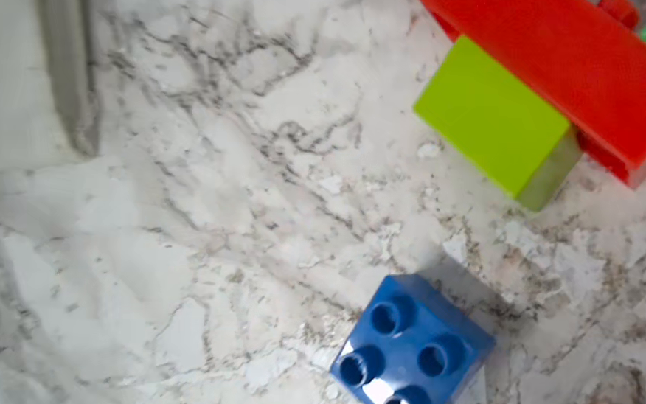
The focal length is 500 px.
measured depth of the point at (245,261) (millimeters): 179
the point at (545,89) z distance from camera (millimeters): 100
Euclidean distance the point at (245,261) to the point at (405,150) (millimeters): 67
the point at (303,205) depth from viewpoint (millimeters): 168
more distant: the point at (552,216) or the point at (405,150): point at (405,150)
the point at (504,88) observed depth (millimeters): 106
